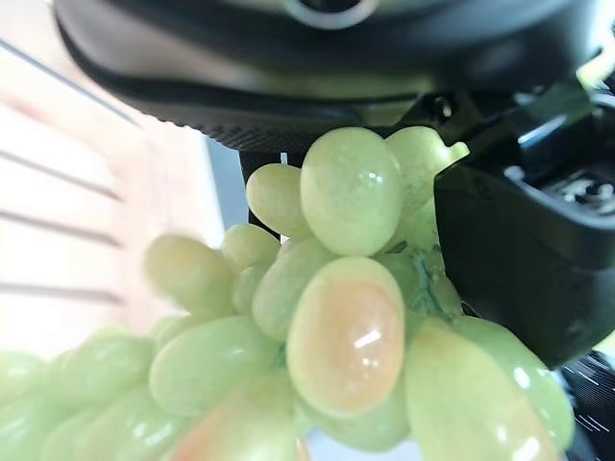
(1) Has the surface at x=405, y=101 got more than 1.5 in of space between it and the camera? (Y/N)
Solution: Y
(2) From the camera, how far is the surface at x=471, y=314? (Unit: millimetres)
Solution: It's roughly 79 mm from the lens.
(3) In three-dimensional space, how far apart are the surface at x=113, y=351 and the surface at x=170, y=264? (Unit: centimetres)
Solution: approx 2.6 cm
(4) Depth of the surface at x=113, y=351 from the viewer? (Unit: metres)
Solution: 0.074 m or so.
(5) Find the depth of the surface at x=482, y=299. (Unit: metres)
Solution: Somewhere near 0.071 m.
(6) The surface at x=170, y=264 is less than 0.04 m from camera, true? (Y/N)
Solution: N
